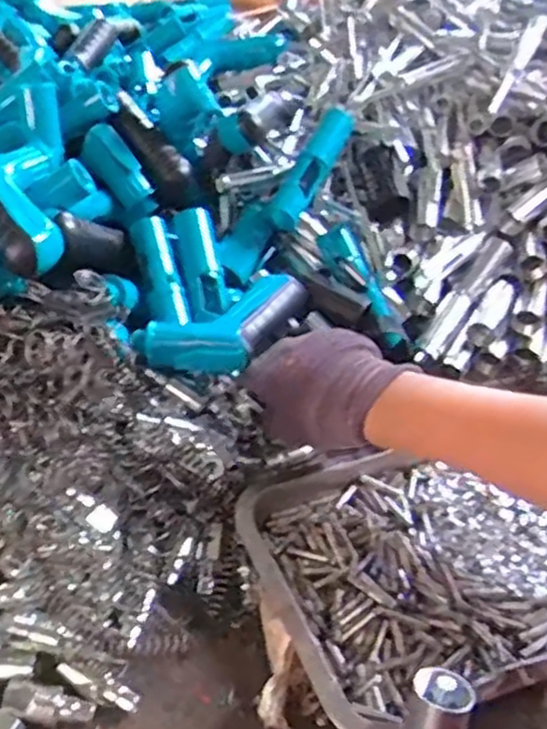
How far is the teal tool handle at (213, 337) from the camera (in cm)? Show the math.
Edge pixels: (146, 361), (307, 295)
Real size ≈ 13.3 cm
Size in the image = √((307 - 146)² + (361 - 295)²) = 174 px
Focal length ≈ 750 px
Depth = focal length · real size / size in the image = 750 · 13.3 / 174 = 57.3 cm
